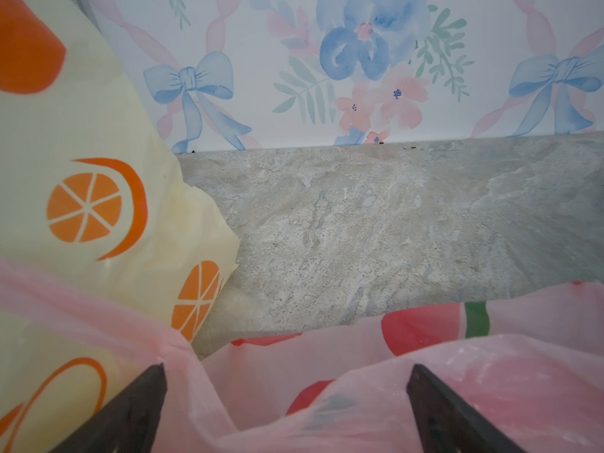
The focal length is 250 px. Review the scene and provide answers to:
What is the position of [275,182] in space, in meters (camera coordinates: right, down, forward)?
(-0.038, -0.055, 0.343)

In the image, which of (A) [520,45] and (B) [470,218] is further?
(A) [520,45]

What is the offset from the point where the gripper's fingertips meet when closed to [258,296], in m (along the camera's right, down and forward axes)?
(-0.033, 0.004, 0.120)

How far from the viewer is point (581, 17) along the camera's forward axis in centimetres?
36.5

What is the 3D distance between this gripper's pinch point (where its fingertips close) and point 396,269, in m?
0.17

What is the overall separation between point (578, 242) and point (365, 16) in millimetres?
343

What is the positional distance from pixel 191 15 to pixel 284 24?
12.8 centimetres

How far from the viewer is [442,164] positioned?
1.178 ft

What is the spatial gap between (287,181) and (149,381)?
0.28 m

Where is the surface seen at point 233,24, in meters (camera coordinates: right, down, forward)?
(-0.097, -0.263, 0.352)

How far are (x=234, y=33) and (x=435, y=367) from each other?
1.404 feet

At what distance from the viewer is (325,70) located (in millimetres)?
387

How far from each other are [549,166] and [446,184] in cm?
14.3

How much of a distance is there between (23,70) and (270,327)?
18.5 cm

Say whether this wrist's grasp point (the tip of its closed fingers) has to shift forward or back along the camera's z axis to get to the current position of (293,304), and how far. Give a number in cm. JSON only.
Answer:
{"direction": "forward", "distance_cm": 11.4}

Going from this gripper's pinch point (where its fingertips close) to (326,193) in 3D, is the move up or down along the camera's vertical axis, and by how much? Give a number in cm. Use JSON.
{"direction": "up", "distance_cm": 9.0}

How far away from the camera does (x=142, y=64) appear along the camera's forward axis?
37.4cm

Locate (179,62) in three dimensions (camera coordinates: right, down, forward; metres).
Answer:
(-0.185, -0.231, 0.375)

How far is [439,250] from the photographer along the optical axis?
24.7cm

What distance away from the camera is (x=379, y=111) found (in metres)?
0.42

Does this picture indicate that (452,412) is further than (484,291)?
No

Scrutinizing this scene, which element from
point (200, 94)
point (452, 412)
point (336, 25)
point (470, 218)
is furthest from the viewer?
point (200, 94)

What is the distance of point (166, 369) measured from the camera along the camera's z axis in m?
0.12

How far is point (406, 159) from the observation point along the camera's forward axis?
14.64 inches

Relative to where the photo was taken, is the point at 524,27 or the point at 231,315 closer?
the point at 231,315

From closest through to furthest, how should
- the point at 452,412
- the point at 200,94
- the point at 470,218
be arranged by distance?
1. the point at 452,412
2. the point at 470,218
3. the point at 200,94

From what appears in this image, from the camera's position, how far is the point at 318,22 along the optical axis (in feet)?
1.16
